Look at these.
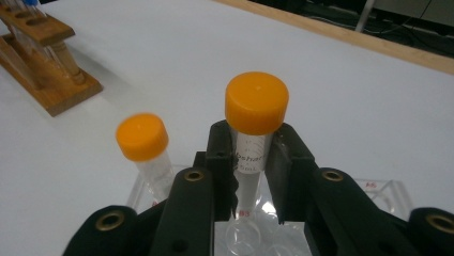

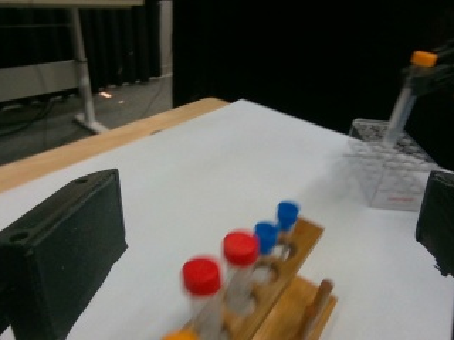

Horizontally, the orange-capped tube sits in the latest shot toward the right.
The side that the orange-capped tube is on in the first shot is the left.
